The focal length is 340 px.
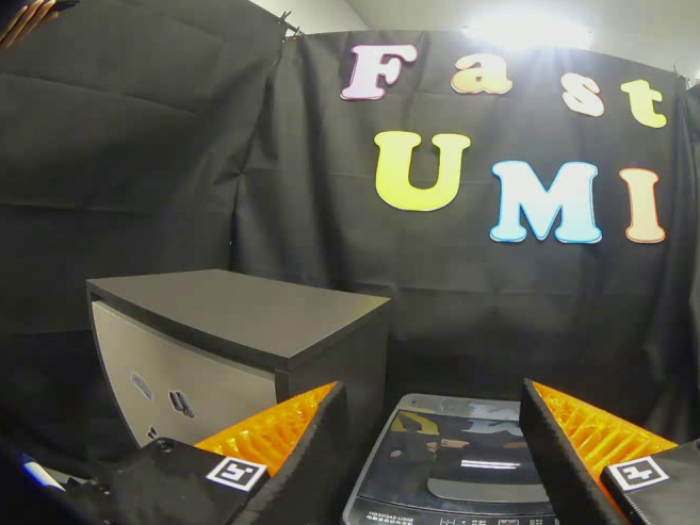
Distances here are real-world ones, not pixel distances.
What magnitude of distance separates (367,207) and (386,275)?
26.1 cm

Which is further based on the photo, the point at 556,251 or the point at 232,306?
the point at 556,251

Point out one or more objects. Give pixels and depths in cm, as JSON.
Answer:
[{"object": "washing machine", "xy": [454, 493], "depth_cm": 31.1}, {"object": "cabinet", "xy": [230, 333], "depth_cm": 31.6}]

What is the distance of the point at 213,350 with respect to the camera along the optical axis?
30.4 cm

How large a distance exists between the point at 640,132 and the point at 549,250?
681 mm

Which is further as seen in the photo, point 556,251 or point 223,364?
point 556,251

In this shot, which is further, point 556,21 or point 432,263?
point 556,21

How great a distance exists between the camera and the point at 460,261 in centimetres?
101.6

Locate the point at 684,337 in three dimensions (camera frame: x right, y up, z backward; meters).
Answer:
(1.134, -0.342, -0.739)

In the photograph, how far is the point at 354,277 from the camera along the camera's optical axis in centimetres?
110.9

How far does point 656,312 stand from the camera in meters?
0.814

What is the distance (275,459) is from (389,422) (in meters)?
0.485

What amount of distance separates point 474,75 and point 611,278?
3.209 ft

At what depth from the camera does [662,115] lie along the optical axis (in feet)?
2.589

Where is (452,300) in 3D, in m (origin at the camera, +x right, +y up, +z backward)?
(0.308, -0.137, -1.012)

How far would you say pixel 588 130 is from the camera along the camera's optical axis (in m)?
0.896

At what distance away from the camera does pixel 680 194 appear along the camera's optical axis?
2.496ft

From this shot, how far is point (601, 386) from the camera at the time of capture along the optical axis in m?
0.850
